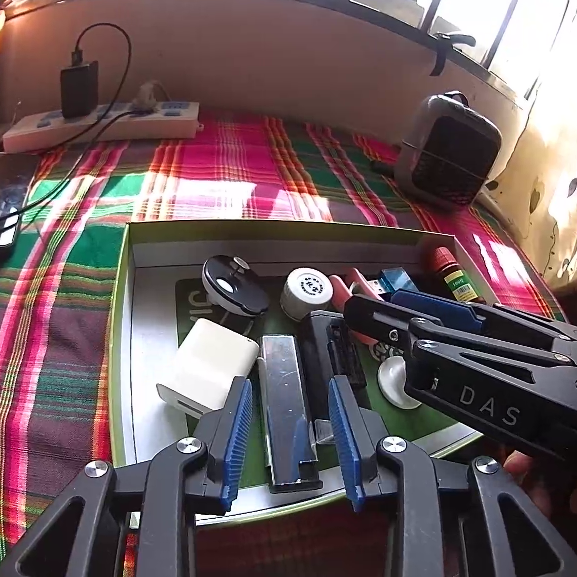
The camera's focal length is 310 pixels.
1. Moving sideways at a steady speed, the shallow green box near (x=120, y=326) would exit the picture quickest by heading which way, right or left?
left
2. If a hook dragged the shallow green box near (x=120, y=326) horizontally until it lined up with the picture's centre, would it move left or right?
right
